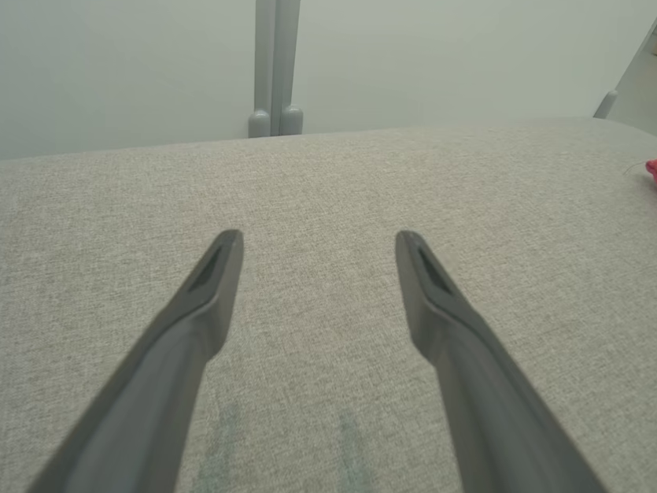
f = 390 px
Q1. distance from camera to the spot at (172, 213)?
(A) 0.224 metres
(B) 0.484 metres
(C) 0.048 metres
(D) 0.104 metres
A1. (A)

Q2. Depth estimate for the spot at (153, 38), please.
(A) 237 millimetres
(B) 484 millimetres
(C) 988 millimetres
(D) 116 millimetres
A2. (B)

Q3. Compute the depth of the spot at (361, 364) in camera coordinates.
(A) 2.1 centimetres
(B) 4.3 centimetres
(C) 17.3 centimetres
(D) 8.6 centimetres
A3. (C)

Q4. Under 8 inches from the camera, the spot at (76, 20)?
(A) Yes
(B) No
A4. (B)

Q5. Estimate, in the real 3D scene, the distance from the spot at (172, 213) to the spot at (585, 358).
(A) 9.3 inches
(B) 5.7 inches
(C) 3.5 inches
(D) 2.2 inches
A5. (A)

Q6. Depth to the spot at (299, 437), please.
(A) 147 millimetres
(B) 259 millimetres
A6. (A)

